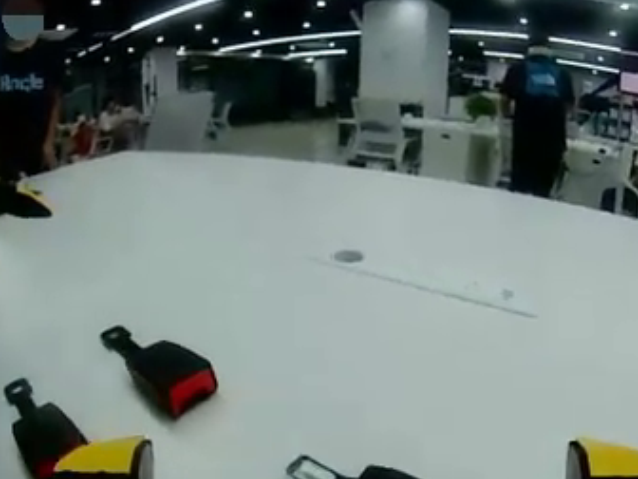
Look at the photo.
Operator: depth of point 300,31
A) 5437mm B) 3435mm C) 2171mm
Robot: A
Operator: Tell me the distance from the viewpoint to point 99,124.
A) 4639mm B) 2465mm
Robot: A
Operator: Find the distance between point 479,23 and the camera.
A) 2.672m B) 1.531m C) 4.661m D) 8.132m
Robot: C
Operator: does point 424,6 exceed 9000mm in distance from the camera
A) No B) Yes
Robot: A
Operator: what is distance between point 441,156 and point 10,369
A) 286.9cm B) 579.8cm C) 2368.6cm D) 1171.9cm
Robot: A
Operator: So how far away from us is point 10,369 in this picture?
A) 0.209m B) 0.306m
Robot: B
